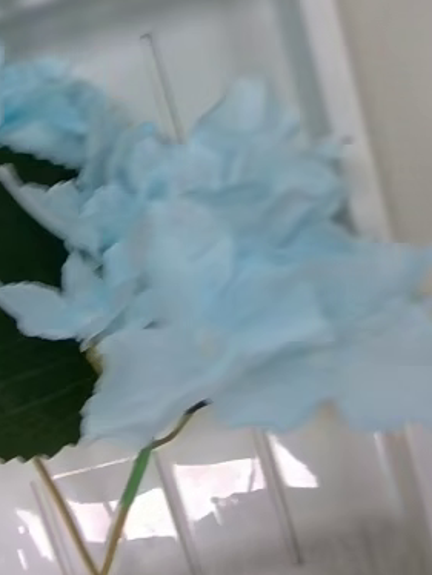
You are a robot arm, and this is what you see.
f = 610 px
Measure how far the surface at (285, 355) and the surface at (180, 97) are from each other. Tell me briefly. Roughly 6 inches.
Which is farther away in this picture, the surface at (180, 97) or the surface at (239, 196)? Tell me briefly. The surface at (180, 97), by depth.
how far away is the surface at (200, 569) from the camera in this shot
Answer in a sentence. It's roughly 12 inches from the lens.
